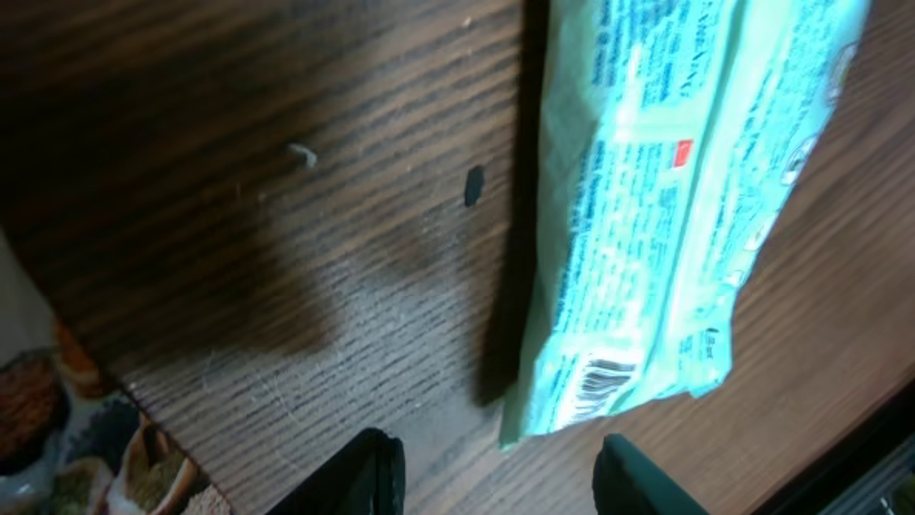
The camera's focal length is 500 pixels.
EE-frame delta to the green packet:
3.6 cm to the right, 6.4 cm up, 2.4 cm forward
